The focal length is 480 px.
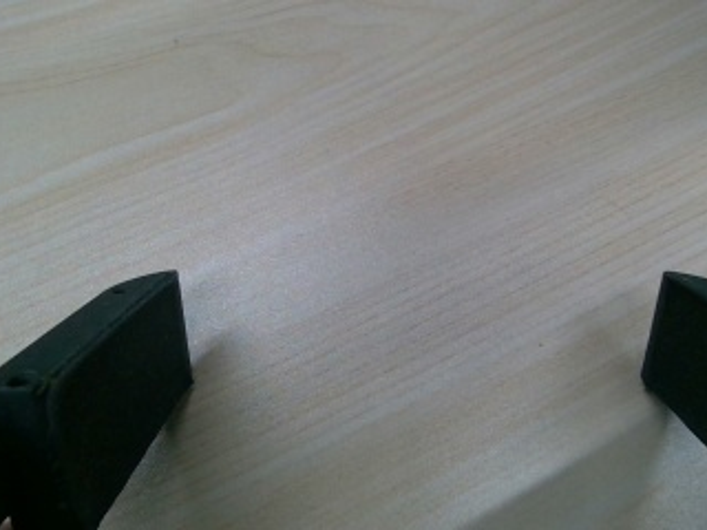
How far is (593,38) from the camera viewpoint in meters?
0.14

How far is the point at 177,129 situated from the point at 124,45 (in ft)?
0.13

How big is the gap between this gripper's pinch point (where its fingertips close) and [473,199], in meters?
0.03

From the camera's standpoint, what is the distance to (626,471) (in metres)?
0.09

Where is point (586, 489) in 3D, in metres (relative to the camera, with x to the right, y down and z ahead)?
(0.044, 0.042, 0.088)

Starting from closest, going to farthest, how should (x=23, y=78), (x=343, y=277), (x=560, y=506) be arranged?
(x=560, y=506) < (x=343, y=277) < (x=23, y=78)

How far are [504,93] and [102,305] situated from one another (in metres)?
0.11

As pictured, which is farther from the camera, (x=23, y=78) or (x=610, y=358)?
(x=23, y=78)

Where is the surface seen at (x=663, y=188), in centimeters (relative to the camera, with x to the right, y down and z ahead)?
(7.7, -1.9, 11.5)

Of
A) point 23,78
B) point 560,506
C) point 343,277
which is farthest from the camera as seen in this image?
point 23,78

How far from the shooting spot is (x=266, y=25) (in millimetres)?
145

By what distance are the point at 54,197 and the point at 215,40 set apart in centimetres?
6.4

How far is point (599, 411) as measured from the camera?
0.307ft

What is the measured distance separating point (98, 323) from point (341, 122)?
0.273 ft

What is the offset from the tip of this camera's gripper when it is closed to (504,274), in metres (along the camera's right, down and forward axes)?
(0.020, -0.004, -0.006)

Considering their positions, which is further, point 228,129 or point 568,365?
point 228,129

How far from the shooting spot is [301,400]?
0.10 m

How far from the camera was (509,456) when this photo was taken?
0.298 feet

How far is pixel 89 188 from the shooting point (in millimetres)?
120

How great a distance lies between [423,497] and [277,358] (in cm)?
3.9

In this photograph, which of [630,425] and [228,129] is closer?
[630,425]

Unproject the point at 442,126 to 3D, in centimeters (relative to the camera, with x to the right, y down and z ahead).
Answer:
(2.4, -3.7, 12.6)

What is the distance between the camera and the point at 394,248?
110mm

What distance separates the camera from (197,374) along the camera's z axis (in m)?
0.10

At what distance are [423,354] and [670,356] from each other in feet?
0.14

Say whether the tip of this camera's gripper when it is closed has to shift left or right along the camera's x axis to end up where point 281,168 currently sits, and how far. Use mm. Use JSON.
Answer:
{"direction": "left", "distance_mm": 32}

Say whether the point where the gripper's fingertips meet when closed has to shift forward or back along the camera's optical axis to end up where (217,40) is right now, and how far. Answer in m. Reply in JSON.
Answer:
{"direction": "forward", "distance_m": 0.030}
